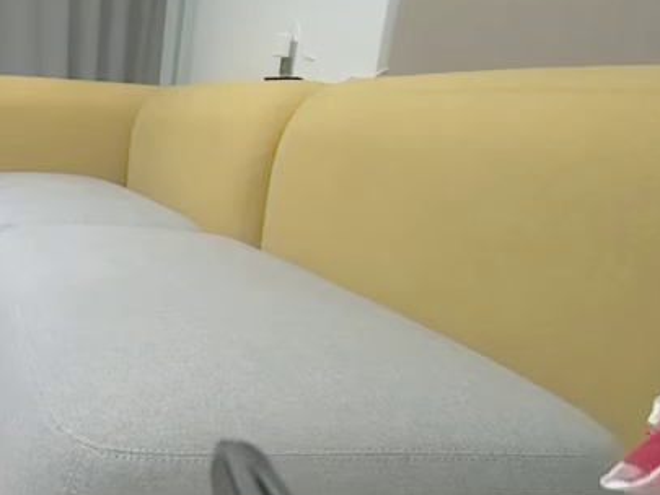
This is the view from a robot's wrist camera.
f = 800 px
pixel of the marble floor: Marble floor not visible.
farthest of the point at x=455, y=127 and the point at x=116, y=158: The point at x=116, y=158.
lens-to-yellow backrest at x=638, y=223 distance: 3.1 feet.
